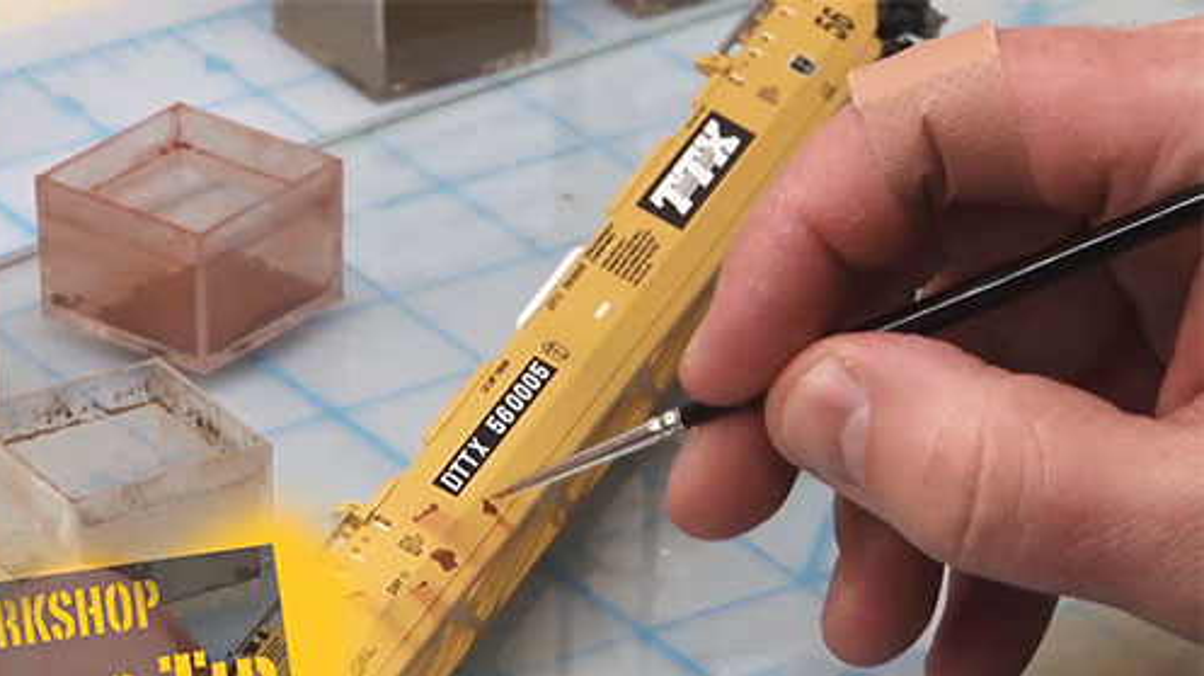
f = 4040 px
From this photo, how wide is the adhesive bandage on finger in millimetres?
Answer: Maybe 20 mm.
depth from camera for the black brush handle
(in millimetres)
Answer: The camera is 432 mm from the black brush handle.
Find the distance between the clear plastic container at (107, 471) and the camera. (in millimetres)
Answer: 465 mm from the camera.
Estimate the camera's range to the adhesive bandage on finger. (in millimetres)
Answer: Estimated at 436 mm.
